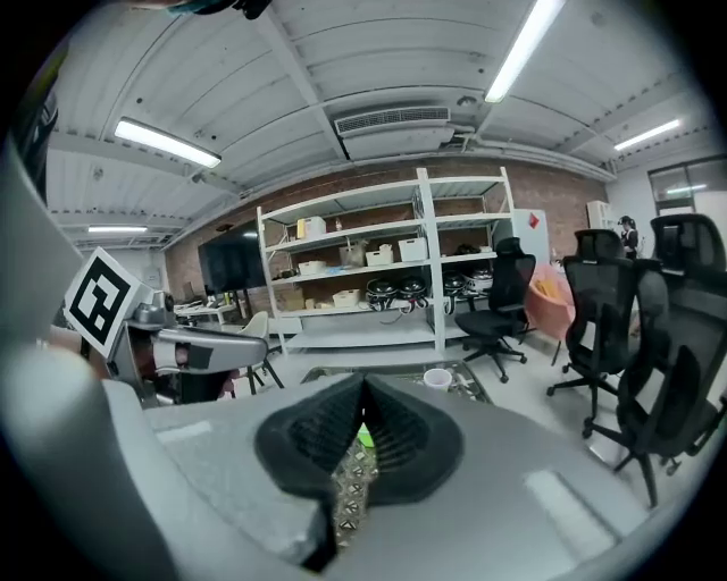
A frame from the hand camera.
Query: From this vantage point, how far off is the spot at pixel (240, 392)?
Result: The z-distance from the camera to the spot at pixel (240, 392) is 1.48 m.
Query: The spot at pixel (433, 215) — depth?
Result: Along the camera's viewing axis, the spot at pixel (433, 215) is 1.59 m out.
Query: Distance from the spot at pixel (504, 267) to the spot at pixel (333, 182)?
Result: In the real scene, the spot at pixel (333, 182) and the spot at pixel (504, 267) are separated by 2.51 m, point to point.
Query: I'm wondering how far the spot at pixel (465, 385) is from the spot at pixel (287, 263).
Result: The distance separating the spot at pixel (287, 263) and the spot at pixel (465, 385) is roughly 2.74 m.
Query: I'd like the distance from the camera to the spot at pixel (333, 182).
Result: The depth at the spot at pixel (333, 182) is 2.34 m.
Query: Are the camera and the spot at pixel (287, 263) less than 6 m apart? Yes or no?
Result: Yes.
